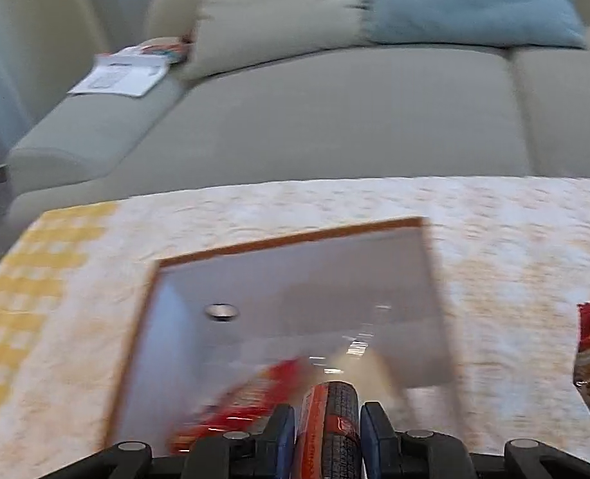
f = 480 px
Tell me how far it is between point x=300, y=144 and point x=229, y=422. Report lengths in centimeters. Answer in JSON.
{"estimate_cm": 49.4}

How far into the scene is point x=300, y=144, counting from the camera (centimeters)? Answer in JSON.
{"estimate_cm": 70.9}

I need to know which is nearer the camera, point x=33, y=152 or point x=145, y=234. Answer in JSON.
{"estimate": "point x=145, y=234"}

Estimate depth: point x=324, y=415. Report lengths in centimeters. Answer in JSON.
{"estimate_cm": 12.3}

